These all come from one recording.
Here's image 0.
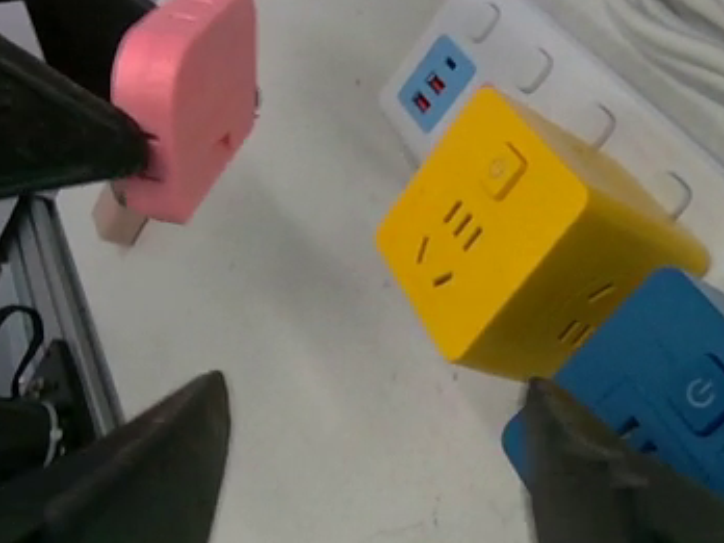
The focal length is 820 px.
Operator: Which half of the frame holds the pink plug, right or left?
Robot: left
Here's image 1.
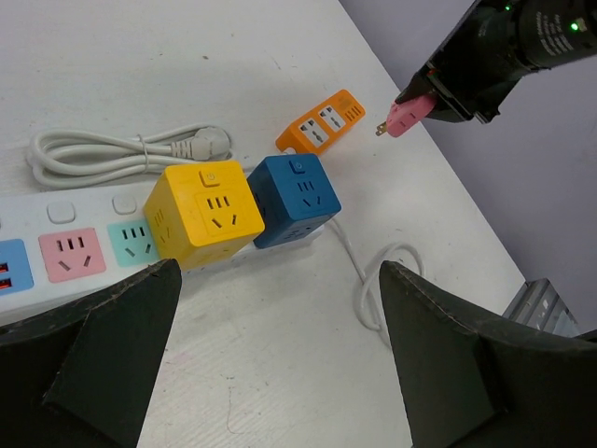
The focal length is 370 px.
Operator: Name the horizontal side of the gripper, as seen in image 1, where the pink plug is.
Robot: right
